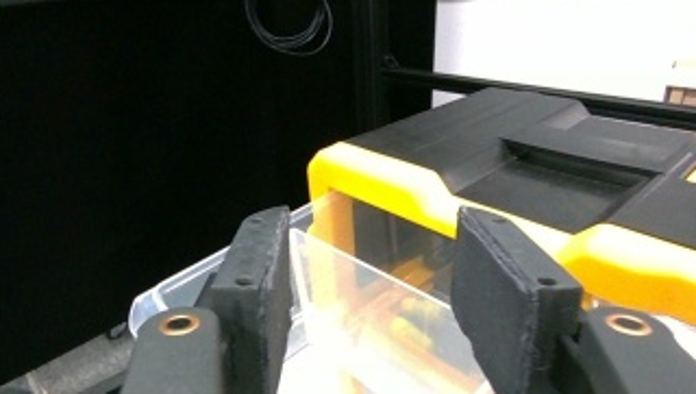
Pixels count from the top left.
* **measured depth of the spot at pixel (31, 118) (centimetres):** 99.2
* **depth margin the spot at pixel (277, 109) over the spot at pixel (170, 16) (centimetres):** 28.2
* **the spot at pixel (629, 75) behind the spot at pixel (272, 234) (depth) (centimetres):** 111.6
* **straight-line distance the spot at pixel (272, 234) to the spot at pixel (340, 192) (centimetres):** 13.6
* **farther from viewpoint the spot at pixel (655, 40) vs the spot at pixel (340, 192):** spot at pixel (655, 40)
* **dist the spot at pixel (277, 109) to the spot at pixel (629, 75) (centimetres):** 93.0
